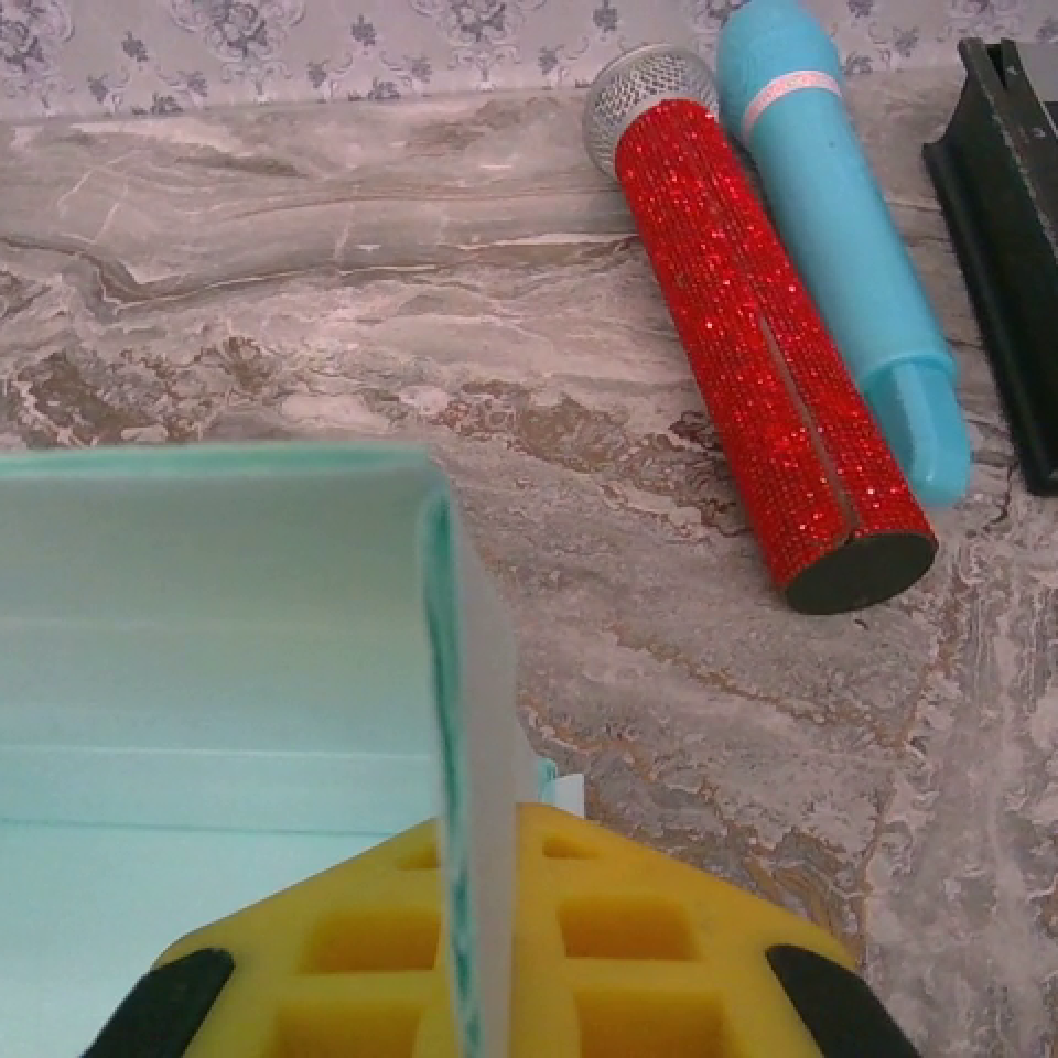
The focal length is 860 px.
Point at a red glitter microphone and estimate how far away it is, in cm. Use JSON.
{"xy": [845, 534], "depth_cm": 19.5}
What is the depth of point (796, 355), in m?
0.23
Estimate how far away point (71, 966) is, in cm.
17.8
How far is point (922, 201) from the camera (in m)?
0.32
